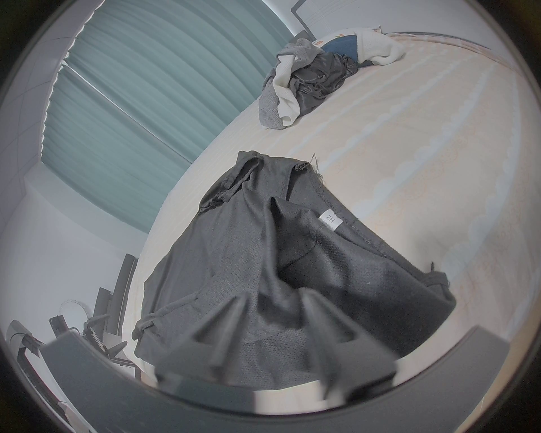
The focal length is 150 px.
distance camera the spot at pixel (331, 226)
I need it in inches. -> 4.7
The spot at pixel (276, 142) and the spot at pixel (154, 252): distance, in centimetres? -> 65.4
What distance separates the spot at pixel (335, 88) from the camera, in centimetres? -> 24.9
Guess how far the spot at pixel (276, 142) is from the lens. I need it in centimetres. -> 27.4
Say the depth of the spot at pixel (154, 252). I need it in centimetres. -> 53.0
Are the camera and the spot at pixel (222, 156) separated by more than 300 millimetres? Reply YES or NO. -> YES
